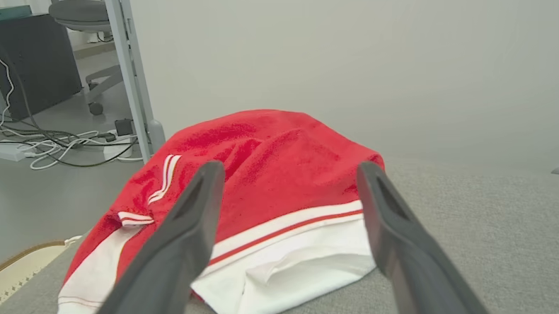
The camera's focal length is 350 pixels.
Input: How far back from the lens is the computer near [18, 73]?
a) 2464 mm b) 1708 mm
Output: b
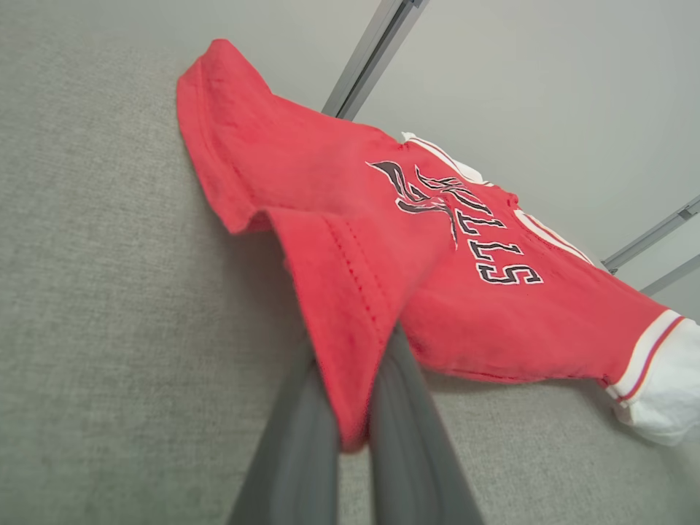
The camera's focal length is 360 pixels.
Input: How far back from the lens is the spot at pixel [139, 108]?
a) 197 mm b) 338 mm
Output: a
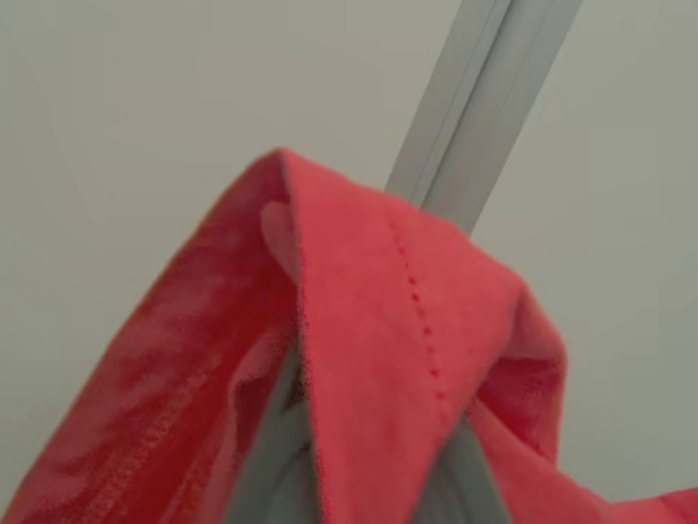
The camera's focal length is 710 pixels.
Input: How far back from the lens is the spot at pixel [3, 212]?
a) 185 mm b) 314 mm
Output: b
